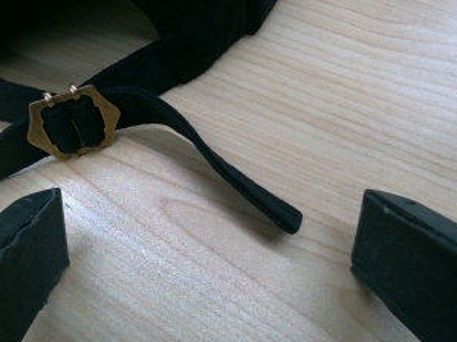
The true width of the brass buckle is 29 mm.
